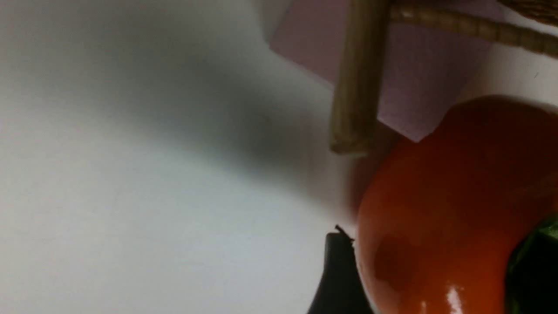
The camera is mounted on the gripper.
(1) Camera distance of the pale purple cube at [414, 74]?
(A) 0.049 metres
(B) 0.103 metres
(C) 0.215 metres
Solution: (B)
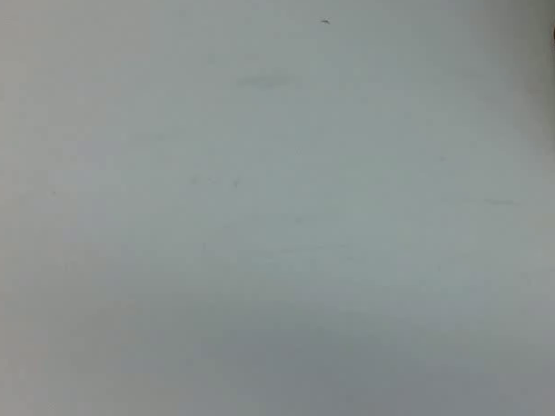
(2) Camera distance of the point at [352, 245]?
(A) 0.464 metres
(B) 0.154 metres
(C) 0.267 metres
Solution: (C)
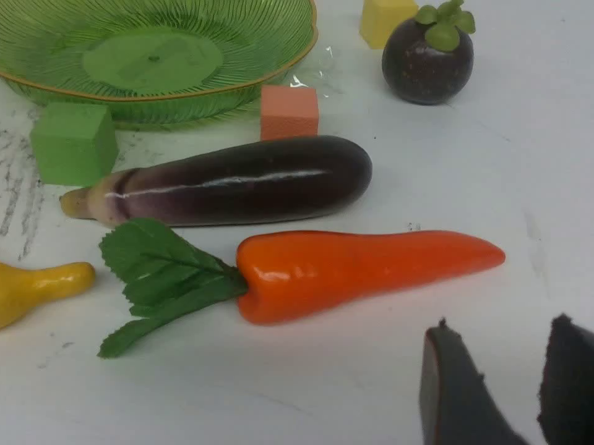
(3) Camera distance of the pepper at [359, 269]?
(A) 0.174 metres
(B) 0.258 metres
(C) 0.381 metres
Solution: (B)
